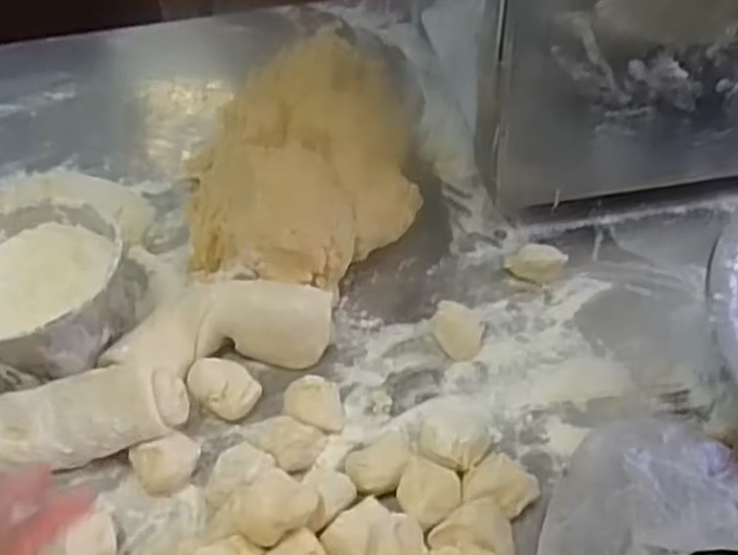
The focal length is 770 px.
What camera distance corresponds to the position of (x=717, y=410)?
0.563 m

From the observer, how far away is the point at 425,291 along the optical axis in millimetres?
664

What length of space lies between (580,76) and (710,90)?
0.389ft

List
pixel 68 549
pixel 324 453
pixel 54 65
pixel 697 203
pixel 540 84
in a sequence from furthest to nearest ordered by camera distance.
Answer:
1. pixel 54 65
2. pixel 697 203
3. pixel 540 84
4. pixel 324 453
5. pixel 68 549

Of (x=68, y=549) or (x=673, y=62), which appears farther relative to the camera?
(x=673, y=62)

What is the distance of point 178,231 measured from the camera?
2.432 ft

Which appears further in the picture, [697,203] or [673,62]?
[697,203]

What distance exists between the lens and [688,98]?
2.111 feet

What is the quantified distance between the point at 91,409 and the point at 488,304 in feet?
1.068

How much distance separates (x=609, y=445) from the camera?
0.425 meters

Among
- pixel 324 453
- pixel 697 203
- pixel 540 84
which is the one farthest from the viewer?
pixel 697 203

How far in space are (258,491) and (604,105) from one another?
16.18 inches

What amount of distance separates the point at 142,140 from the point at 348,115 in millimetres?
298

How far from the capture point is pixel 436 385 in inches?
23.24

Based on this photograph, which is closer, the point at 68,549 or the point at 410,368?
the point at 68,549

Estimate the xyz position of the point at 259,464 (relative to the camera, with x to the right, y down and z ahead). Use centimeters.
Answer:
(-7.3, 12.4, 50.6)

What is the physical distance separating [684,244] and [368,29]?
0.532 metres

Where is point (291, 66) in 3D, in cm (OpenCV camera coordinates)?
(-7.1, -19.3, 70.3)

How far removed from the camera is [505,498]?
0.497 metres

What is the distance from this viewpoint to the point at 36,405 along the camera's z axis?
1.746 feet

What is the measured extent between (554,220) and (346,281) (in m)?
0.208

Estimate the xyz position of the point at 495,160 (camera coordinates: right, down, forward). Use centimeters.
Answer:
(11.0, -10.2, 66.9)

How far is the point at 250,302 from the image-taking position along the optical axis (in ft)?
1.965
